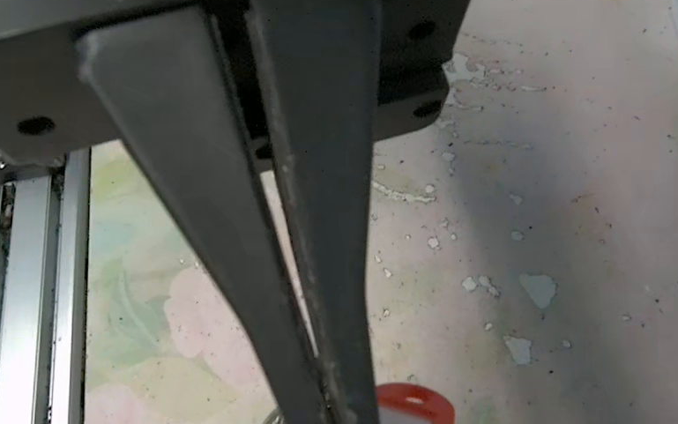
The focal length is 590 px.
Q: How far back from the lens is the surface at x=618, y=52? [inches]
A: 16.0in.
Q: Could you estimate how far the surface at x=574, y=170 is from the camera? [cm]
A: 36.3cm.
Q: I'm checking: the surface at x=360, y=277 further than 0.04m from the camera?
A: Yes.
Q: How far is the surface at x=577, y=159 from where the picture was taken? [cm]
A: 36.7cm.
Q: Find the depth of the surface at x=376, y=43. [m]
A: 0.095m.
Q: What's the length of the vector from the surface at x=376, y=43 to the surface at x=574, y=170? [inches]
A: 11.9in.
